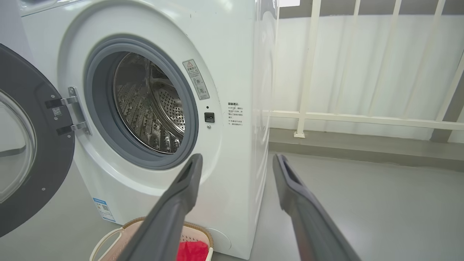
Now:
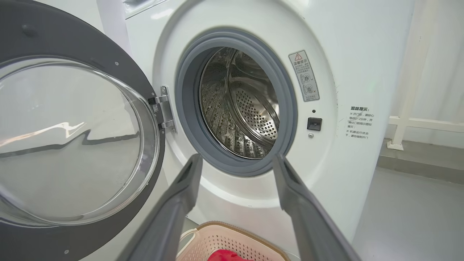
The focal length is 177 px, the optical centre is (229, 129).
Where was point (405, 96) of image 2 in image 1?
[302, 94]
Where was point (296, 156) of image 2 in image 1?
[203, 145]
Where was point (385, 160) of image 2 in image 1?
[290, 146]
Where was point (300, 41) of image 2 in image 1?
[189, 52]
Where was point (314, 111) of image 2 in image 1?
[207, 107]
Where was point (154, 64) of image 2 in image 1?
[59, 65]
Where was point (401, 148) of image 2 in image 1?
[303, 136]
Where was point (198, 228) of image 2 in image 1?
[124, 227]
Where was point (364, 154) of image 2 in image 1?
[242, 137]
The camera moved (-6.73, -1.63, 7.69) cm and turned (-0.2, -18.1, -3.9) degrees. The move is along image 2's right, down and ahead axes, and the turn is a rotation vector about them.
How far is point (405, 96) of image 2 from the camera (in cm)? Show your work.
Match in image 1: (302, 94)
Lens distortion: too large to triangulate
Depth by eye ≈ 79.2 cm
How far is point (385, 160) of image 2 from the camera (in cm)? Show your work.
Match in image 1: (290, 146)
Lens distortion: too large to triangulate
Depth by eye ≈ 84.2 cm
